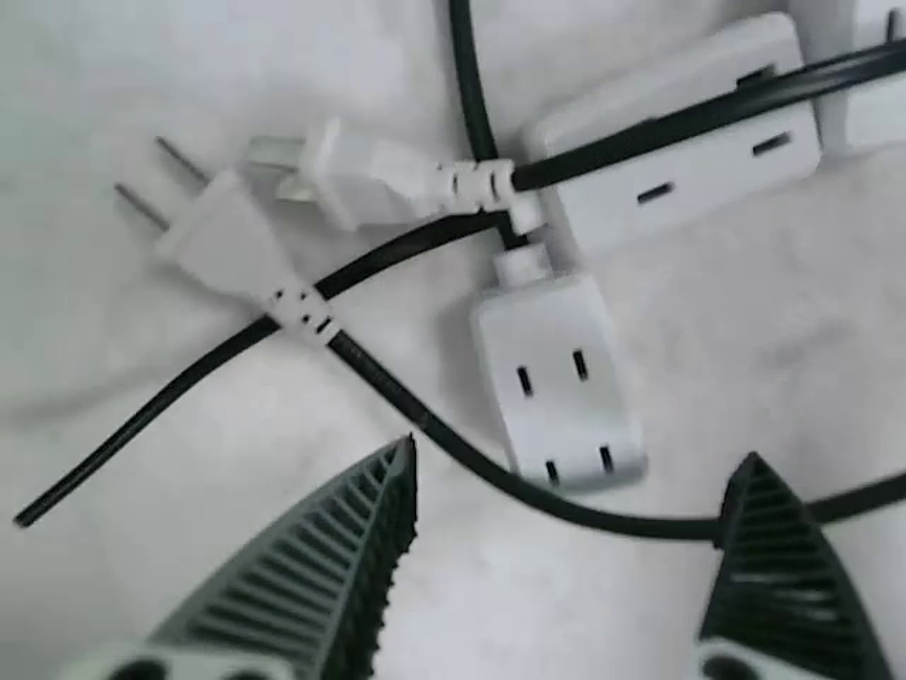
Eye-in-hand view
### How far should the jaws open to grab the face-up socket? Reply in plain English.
About 2.5 cm, judging by the image.

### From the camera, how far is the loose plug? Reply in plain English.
The loose plug sits about 11.8 cm away.

